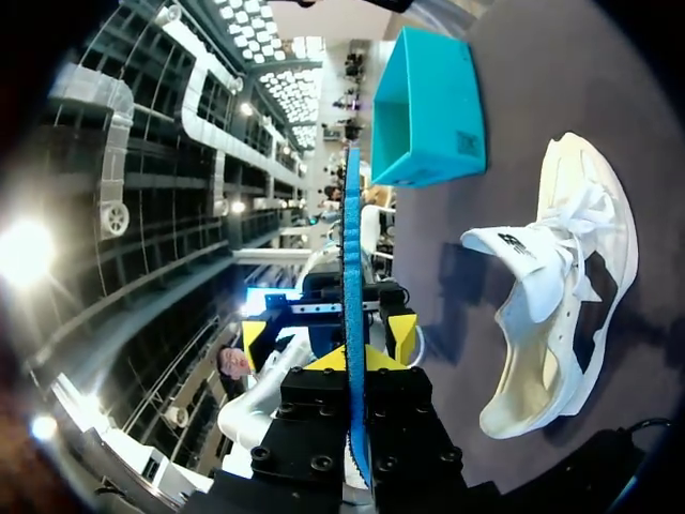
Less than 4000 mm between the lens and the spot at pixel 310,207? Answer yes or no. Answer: No
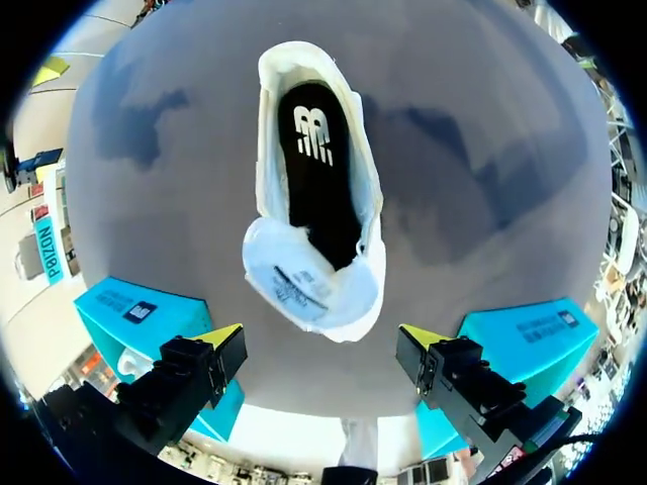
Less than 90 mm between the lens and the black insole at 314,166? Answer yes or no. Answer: No
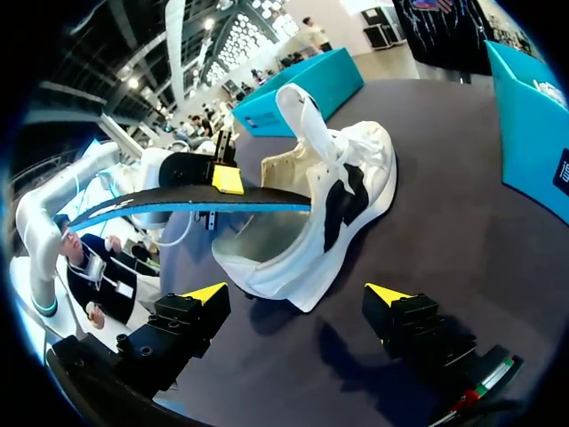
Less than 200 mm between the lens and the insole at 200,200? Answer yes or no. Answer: Yes
